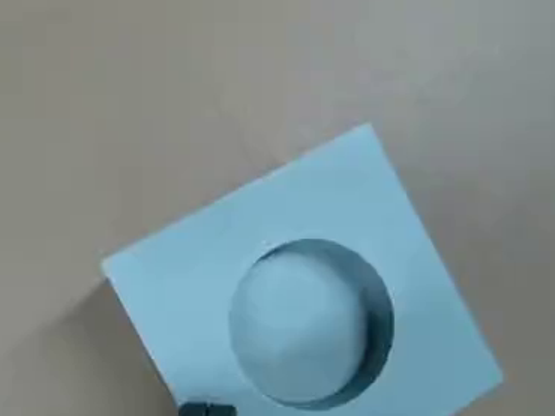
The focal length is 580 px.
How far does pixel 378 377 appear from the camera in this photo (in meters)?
0.171

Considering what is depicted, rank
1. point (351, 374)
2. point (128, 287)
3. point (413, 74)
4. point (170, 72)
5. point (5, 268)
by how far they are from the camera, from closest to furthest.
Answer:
1. point (128, 287)
2. point (351, 374)
3. point (5, 268)
4. point (170, 72)
5. point (413, 74)

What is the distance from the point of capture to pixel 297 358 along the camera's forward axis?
17.8 cm

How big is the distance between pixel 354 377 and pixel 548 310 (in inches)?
5.48

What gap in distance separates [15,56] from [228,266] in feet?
0.469

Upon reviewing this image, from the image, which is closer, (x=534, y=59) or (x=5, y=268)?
(x=5, y=268)

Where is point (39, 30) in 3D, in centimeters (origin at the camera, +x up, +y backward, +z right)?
(7.4, -24.1, -9.9)

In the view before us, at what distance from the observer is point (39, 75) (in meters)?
0.238

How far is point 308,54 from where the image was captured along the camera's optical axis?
0.265m

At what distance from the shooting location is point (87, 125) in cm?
24.0

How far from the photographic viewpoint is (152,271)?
0.159 meters

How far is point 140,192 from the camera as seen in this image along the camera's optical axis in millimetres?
241

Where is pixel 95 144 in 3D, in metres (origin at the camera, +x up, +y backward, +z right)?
(0.026, -0.240, -0.076)

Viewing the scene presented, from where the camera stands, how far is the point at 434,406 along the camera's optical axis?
0.173 meters

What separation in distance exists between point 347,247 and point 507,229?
133 mm

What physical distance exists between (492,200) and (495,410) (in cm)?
9.6

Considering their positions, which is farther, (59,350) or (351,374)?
(59,350)

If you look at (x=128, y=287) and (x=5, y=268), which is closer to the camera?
(x=128, y=287)

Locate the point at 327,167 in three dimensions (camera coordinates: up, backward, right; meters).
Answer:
(0.012, -0.176, 0.015)

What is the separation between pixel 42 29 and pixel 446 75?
18.0cm

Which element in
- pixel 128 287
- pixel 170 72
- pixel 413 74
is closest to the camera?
pixel 128 287

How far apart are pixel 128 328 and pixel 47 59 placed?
0.382 feet

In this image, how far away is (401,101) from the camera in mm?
272
